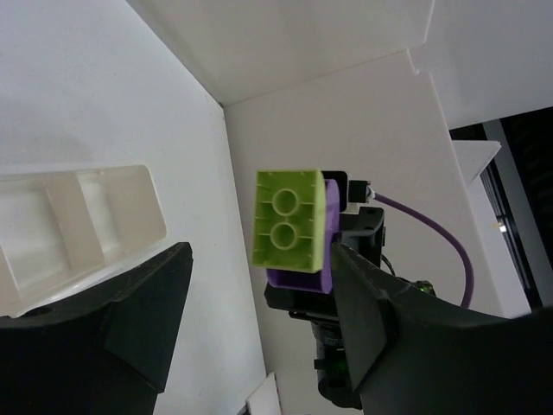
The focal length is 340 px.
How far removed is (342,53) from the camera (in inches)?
31.92

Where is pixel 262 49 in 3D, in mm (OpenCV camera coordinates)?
(-36, -363, 751)

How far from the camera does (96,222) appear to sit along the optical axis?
36.6cm

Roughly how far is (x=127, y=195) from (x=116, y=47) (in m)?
0.244

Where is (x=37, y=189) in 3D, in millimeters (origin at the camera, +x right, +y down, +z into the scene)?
(-216, -20, 300)

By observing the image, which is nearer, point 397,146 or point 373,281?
point 373,281

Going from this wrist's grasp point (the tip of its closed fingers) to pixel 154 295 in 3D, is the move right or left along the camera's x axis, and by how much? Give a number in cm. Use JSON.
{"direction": "left", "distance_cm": 3.2}

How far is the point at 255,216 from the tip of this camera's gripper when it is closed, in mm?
17

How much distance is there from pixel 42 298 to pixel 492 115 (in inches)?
61.14

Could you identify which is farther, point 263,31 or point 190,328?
point 263,31

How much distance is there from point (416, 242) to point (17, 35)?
0.763 metres

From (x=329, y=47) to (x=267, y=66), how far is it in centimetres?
15.2

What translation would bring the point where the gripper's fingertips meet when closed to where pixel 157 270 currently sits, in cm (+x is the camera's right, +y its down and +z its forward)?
(-3.2, 0.2, -4.3)

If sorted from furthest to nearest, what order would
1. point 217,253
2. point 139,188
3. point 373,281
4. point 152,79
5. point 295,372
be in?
point 295,372 > point 217,253 > point 152,79 > point 139,188 > point 373,281

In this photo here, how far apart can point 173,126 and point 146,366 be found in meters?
0.567

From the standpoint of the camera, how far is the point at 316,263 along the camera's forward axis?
0.507ft

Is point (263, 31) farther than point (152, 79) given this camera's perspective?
Yes

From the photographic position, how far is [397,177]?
2.656ft

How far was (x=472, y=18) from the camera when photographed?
788mm

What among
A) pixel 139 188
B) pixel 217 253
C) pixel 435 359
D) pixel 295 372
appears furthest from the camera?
pixel 295 372

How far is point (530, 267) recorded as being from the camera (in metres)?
2.976

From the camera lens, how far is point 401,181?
806mm

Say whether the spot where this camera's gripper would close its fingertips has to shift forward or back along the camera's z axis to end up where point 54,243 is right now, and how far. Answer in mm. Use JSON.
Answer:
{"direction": "forward", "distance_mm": 160}

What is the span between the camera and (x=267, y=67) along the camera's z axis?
0.817m

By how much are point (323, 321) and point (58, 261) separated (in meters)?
0.245

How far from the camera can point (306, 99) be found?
902mm

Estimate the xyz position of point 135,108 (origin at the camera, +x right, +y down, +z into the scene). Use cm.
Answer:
(-21.2, -15.3, 49.6)
